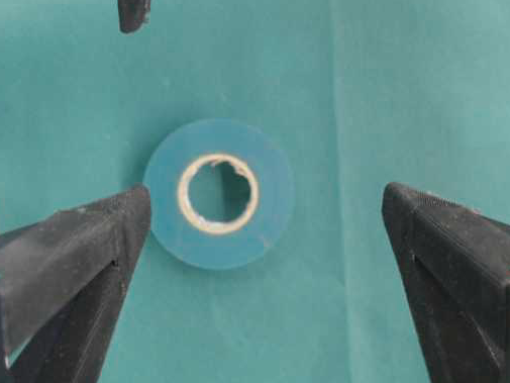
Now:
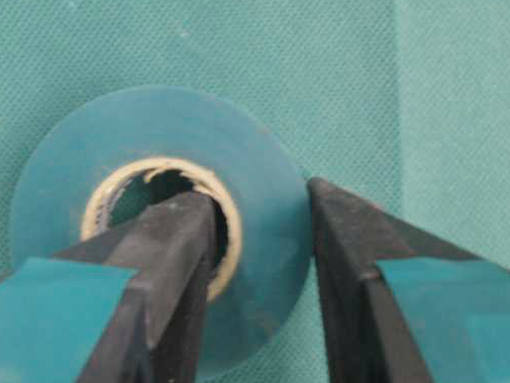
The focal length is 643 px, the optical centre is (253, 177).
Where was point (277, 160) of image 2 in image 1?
[274, 159]
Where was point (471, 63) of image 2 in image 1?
[374, 112]
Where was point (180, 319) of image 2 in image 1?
on the gripper
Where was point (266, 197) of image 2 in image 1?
[269, 177]
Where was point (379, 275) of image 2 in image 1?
on the gripper
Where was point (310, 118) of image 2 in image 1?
[292, 140]
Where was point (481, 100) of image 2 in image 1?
[380, 131]
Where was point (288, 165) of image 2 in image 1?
[280, 161]
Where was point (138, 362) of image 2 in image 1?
on the gripper
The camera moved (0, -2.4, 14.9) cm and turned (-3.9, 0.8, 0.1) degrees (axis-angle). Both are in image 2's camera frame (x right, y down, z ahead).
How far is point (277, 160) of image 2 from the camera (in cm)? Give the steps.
Same point in image 1: (274, 159)
Lens distortion: small
Corrected for the turn = (274, 159) rotated by (3.9, -0.8, -0.1) degrees = (265, 115)
Parallax in y = 115 - 160 = -45 px
Pixels from centre = 115 - 177 = -62 px
Depth = (focal length · move down - pixels from centre · move ahead) / parallax = (643 · (-2.4) - (-62) · 14.9) / (-45) = (-1543.2 - (-923.8)) / (-45) = -619.4 / (-45) = 13.8 cm
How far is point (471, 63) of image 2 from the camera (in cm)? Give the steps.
Same point in image 1: (374, 112)
Lens distortion: small
Corrected for the turn = (374, 112) rotated by (3.9, -0.8, -0.1) degrees = (366, 67)
Parallax in x = 366 - 471 = -105 px
Pixels from centre = 366 - 253 = 113 px
Depth = (focal length · move right - pixels from centre · move ahead) / parallax = (643 · 0 - 113 · 14.9) / (-105) = (0 - 1683.7) / (-105) = -1683.7 / (-105) = 16.0 cm
